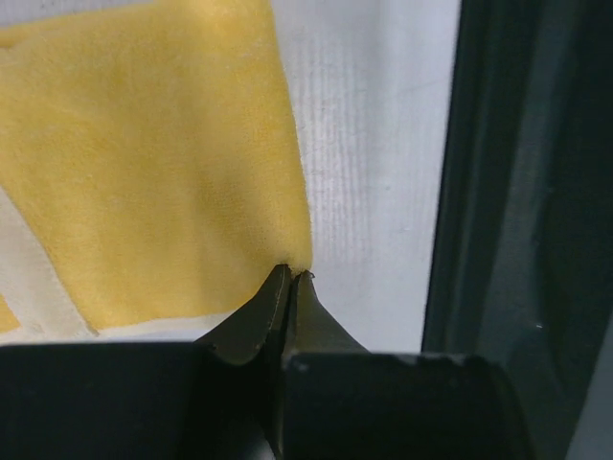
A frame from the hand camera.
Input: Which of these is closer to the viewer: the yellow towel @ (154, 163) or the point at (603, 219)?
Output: The yellow towel @ (154, 163) is closer to the camera.
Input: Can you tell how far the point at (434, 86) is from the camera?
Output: It's 0.172 m away.
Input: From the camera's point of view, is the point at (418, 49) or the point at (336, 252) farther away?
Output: The point at (336, 252), it's more distant.
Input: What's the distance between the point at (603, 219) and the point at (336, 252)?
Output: Approximately 0.161 m.
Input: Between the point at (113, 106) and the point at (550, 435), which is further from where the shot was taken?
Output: That's the point at (550, 435).
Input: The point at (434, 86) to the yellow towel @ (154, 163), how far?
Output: Just about 0.130 m.
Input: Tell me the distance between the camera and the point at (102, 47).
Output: Its depth is about 0.139 m.
